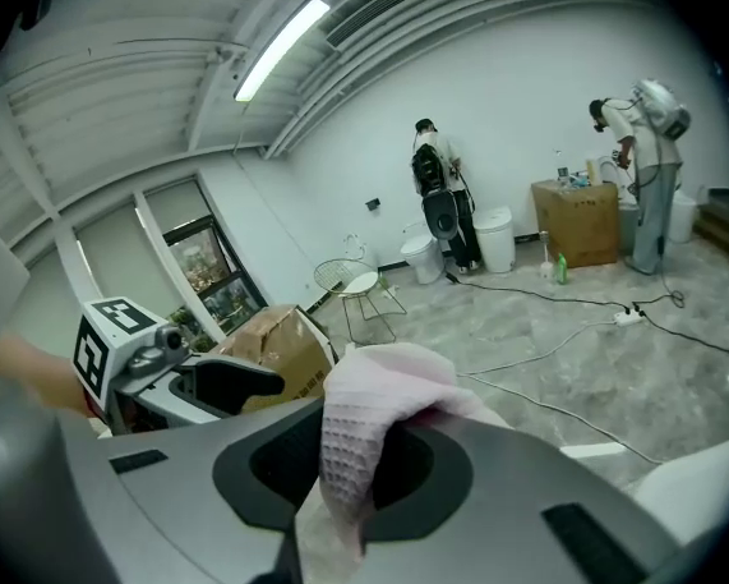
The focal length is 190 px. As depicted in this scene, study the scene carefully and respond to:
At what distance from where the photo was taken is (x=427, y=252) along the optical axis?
1999 millimetres

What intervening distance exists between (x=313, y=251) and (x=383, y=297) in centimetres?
148.6

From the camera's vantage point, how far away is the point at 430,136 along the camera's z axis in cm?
151.1

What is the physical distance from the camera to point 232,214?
2.12m

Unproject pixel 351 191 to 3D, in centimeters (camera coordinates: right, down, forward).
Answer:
(-17.2, -151.5, 272.0)

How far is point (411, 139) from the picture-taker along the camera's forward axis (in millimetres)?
2006

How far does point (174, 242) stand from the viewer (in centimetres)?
169.5

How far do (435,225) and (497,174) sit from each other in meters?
1.09

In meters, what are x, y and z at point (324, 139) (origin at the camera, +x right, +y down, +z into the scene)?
(-0.539, -2.266, 2.427)

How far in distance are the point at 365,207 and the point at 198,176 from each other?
2396mm

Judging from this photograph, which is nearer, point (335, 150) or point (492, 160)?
point (492, 160)

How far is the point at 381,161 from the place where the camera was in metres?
2.31

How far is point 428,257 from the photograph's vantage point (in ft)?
6.70

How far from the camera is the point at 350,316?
2282 millimetres

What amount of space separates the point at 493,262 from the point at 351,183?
7.066 feet

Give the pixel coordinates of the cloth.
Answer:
(359,444)

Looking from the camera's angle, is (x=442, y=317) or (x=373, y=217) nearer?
(x=442, y=317)

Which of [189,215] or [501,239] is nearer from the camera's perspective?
[501,239]
